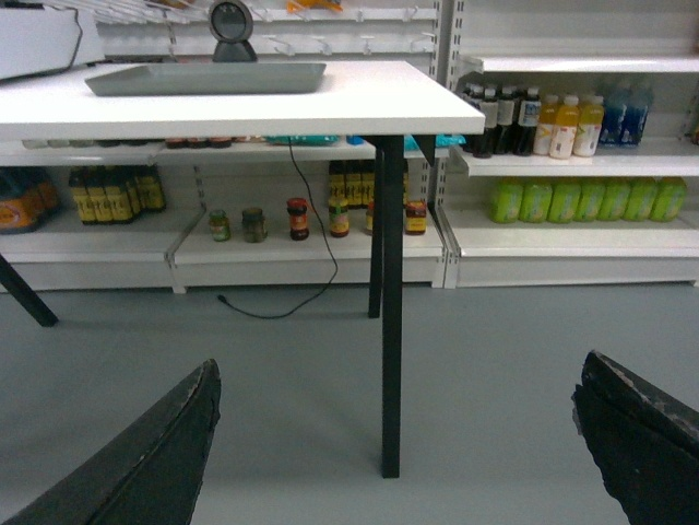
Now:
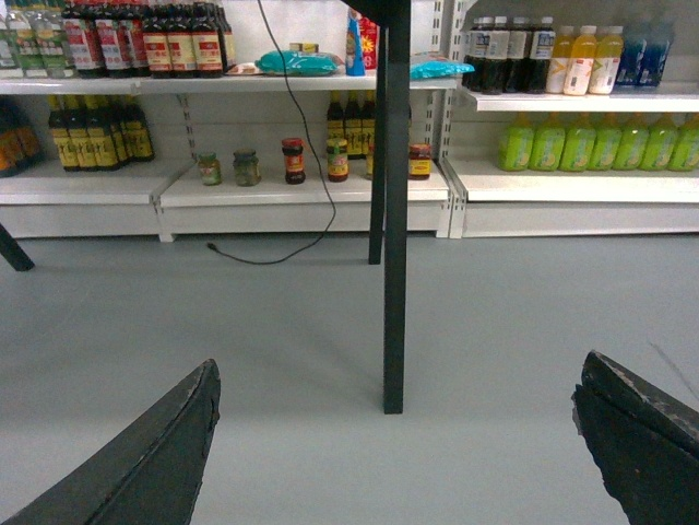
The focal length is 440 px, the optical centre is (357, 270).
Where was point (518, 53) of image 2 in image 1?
[506, 119]
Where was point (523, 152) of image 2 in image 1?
[513, 206]
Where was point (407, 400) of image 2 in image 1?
[405, 462]
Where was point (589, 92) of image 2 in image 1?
[573, 154]
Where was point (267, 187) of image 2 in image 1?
[273, 244]
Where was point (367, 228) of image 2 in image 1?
[367, 280]
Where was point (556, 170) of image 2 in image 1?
[544, 221]
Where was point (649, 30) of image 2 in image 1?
[628, 95]
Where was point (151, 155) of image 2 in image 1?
[162, 206]
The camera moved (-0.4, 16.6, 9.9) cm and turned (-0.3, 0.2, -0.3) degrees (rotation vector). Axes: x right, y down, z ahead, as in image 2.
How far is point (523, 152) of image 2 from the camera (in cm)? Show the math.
Same point in image 1: (513, 206)
Lens distortion: small
With the camera's turn undone = (513, 206) rotated by (0.3, -0.2, 0.3) degrees = (512, 205)
Shift in y = 205 - 152 = 53 px
Pixels from centre = 205 - 270 = -65 px
Depth = (focal length * move down - pixels from centre * move ahead) / shift = (440 * 16.6 - (-65) * 9.9) / 53 = (7304 - (-643.5)) / 53 = 7947.5 / 53 = 150.0 cm
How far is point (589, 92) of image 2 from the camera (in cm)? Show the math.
Same point in image 1: (573, 154)
Lens distortion: small
With the camera's turn undone = (573, 154) rotated by (0.3, -0.2, 0.3) degrees = (572, 153)
Shift in y = 153 - 92 = 61 px
Pixels from centre = 153 - 270 = -117 px
Depth = (focal length * move down - pixels from centre * move ahead) / shift = (440 * 16.6 - (-117) * 9.9) / 61 = (7304 - (-1158.3)) / 61 = 8462.3 / 61 = 138.7 cm
